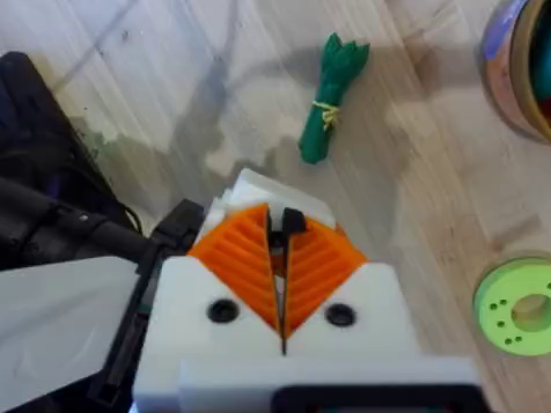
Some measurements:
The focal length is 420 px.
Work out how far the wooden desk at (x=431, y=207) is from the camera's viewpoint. The z-distance from the camera to the wooden desk at (x=431, y=207) is 14.6 in.
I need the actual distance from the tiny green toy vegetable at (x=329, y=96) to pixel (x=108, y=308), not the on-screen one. Going straight from the tiny green toy vegetable at (x=329, y=96) to pixel (x=108, y=308) covers 8.9 in.
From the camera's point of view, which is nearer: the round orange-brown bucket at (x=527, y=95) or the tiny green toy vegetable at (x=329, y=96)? Weighing the round orange-brown bucket at (x=527, y=95) against the tiny green toy vegetable at (x=329, y=96) for camera distance, the nearer is the round orange-brown bucket.
